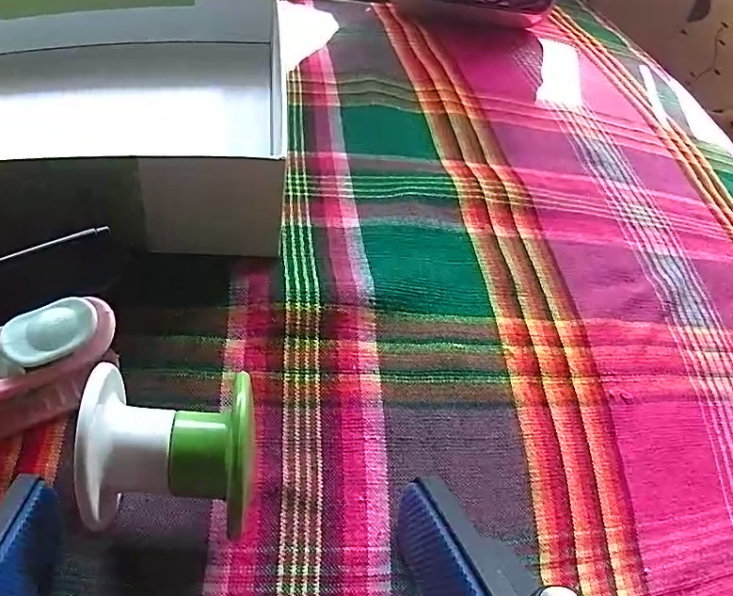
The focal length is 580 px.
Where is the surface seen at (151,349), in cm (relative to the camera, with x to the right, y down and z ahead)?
(-5.4, 1.3, 13.9)

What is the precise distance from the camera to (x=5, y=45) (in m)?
0.228

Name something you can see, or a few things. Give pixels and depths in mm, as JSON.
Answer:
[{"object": "white-and-green spool", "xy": [171, 449], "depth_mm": 98}, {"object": "black case", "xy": [11, 289], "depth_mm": 116}, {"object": "empty green-sided box", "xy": [209, 214], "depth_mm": 151}, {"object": "plaid cloth", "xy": [557, 270], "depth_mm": 188}]

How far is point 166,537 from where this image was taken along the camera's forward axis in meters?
0.109

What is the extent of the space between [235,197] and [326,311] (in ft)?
0.127

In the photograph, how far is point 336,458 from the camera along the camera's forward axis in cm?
13.0

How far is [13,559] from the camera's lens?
0.074 meters

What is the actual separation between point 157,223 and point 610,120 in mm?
239

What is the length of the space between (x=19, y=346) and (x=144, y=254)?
57mm

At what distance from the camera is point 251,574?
108mm

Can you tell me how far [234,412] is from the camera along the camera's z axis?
103 millimetres

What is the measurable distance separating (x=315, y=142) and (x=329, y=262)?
0.211ft

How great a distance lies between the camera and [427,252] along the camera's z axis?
0.180 metres

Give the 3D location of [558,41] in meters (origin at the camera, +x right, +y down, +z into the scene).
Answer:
(0.137, -0.169, 0.350)

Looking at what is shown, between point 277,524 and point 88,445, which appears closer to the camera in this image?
point 88,445

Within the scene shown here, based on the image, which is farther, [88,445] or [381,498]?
[381,498]

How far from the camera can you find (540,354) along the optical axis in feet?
0.530

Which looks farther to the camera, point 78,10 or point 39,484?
point 78,10
